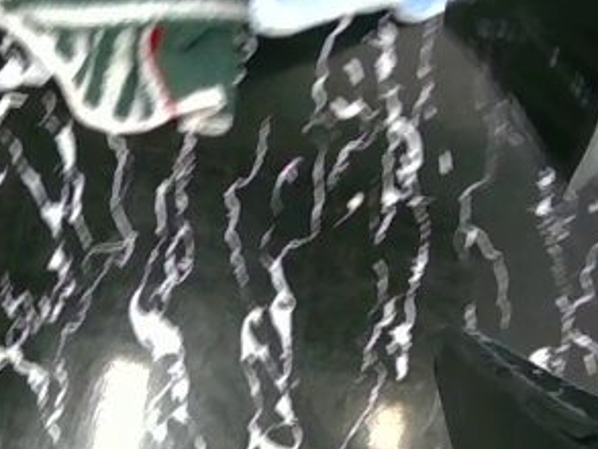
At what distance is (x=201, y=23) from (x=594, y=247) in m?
0.262

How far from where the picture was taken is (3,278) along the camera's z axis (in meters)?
0.330

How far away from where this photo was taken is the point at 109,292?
1.145 ft

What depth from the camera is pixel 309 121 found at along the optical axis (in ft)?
1.320

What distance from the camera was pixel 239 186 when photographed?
38.2 centimetres

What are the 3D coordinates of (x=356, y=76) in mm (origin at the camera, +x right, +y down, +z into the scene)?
(29, -76, 417)

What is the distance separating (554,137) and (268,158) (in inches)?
7.19

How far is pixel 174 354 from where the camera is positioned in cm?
35.8

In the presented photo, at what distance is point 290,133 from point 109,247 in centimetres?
10.8

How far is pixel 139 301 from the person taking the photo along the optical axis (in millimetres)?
354

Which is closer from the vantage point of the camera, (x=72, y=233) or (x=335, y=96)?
(x=72, y=233)

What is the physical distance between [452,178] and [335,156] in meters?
0.069

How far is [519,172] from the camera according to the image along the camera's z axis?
0.454 metres

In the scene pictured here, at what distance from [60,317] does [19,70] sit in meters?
0.111

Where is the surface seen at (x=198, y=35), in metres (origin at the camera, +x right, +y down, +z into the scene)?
(-0.045, -0.084, 0.355)

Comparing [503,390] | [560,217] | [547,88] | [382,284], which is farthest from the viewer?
[560,217]

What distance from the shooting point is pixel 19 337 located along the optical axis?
330mm

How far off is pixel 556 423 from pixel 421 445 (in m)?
0.318

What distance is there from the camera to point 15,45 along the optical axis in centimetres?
34.5

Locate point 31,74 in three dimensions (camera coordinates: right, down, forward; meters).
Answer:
(-0.120, -0.067, 0.347)

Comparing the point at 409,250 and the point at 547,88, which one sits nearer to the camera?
the point at 547,88

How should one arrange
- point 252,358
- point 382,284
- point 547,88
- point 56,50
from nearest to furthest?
point 547,88
point 56,50
point 252,358
point 382,284

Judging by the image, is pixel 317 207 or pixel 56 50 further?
pixel 317 207
